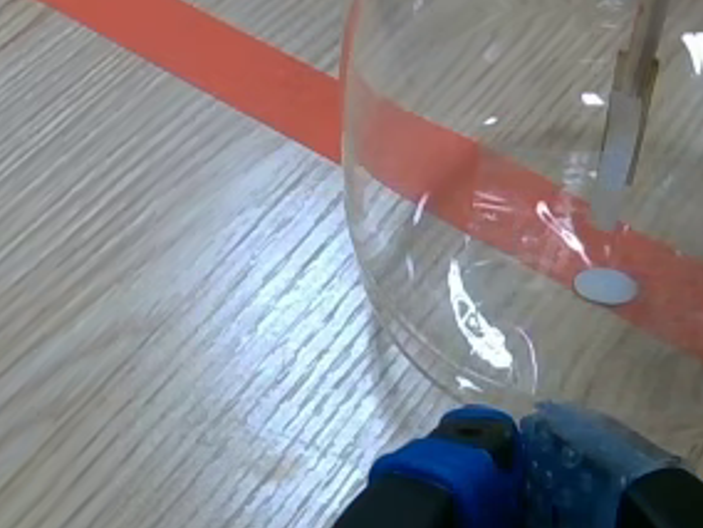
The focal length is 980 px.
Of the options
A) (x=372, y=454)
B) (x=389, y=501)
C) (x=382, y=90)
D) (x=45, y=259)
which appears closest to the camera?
(x=389, y=501)

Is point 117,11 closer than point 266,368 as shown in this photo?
No

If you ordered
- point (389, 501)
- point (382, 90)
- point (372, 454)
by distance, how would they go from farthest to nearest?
point (382, 90)
point (372, 454)
point (389, 501)

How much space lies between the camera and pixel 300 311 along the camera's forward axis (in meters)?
0.19

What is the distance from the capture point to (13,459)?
0.18 metres

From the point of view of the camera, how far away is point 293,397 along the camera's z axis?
182mm

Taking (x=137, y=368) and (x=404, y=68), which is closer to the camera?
(x=137, y=368)

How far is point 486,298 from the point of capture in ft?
0.62

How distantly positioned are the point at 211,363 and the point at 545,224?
0.07 m

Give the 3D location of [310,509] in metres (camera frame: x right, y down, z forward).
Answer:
(-0.007, 0.043, 0.169)

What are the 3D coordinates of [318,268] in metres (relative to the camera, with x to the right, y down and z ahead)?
(-0.006, 0.001, 0.199)

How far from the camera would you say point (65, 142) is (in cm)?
22.5

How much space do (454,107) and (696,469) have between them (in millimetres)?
96

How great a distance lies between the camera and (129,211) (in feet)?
0.69

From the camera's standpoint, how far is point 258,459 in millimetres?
176

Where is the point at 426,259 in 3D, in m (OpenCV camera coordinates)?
(0.015, -0.001, 0.197)

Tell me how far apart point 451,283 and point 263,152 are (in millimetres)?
54

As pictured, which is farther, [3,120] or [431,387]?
[3,120]

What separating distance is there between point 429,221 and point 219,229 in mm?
43

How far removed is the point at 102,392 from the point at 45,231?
4.2 cm

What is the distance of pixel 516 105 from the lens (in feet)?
0.70

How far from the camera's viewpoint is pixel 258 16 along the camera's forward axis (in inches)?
9.63

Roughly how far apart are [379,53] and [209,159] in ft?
0.16
